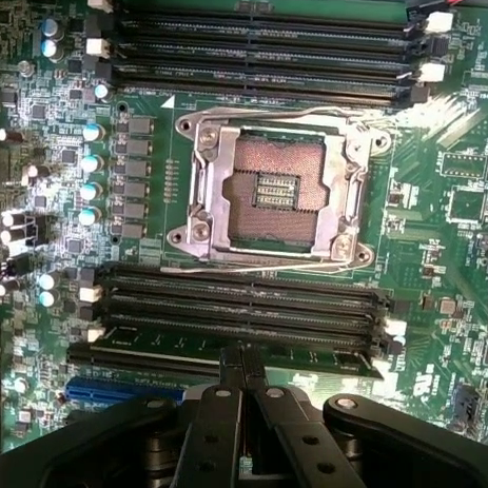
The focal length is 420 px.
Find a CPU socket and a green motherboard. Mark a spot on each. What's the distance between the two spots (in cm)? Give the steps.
CPU socket: pixel (277, 187), depth ≈ 20.1 cm
Green motherboard: pixel (457, 187), depth ≈ 19.5 cm
Offset in the image plane ≈ 8.5 cm
Depth offset = 20.1 − 19.5 = 0.6 cm
Straight-line distance = √(offset in the image plane² + depth offset²) = √(8.5² + 0.6²) = 8.5 cm
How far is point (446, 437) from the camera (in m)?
0.08
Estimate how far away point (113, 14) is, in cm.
18.4
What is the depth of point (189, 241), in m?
0.20
